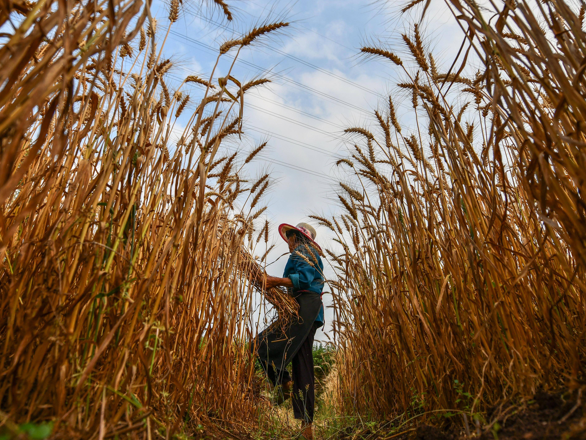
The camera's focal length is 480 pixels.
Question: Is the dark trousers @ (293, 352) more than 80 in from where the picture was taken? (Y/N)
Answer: Y

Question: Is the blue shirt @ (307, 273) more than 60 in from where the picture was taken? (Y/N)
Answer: Y

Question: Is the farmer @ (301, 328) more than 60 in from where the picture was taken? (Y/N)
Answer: Y

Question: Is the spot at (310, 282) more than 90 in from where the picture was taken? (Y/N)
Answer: Y

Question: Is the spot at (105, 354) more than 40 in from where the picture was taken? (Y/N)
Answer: Y

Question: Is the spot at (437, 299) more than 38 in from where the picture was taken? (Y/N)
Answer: Y

